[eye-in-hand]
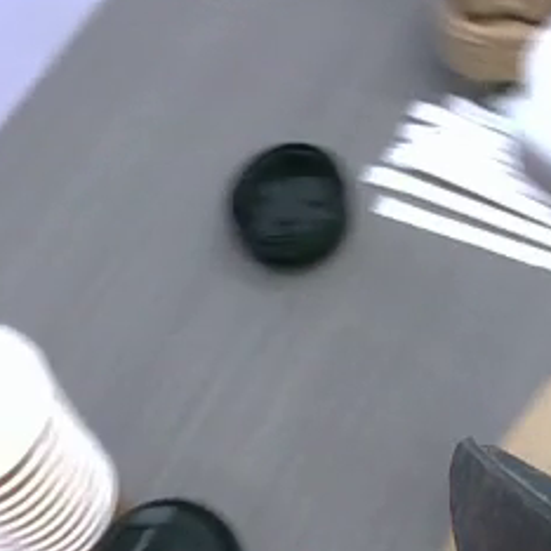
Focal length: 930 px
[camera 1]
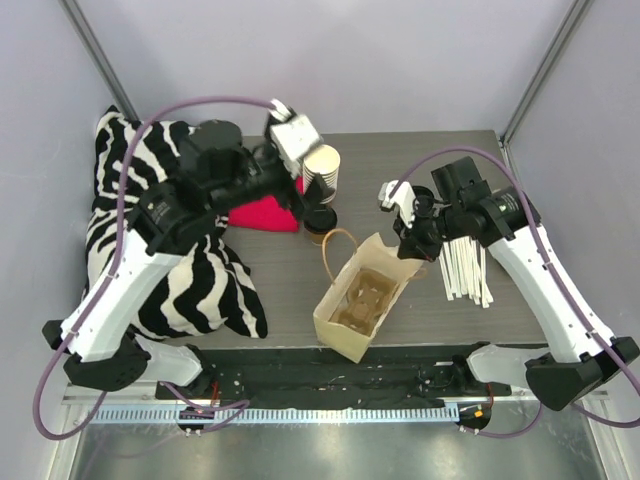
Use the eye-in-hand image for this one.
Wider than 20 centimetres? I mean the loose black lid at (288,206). No
